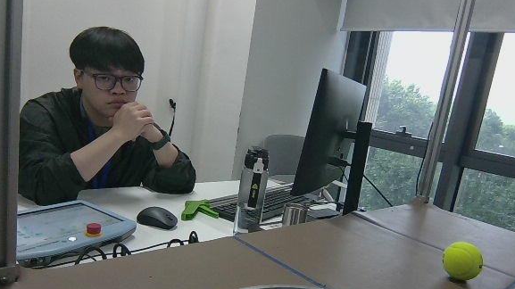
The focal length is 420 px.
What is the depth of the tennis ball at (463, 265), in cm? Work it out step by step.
Actual size: about 6.7 cm
Endpoints: (463, 242), (463, 280)
Apparent size = 280 - 242 = 38 px
Depth = focal length * actual size / apparent size = 420 * 6.7 / 38 = 74.1 cm
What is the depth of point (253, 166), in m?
1.03
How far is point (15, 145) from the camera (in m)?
0.47
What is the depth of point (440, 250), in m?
0.90
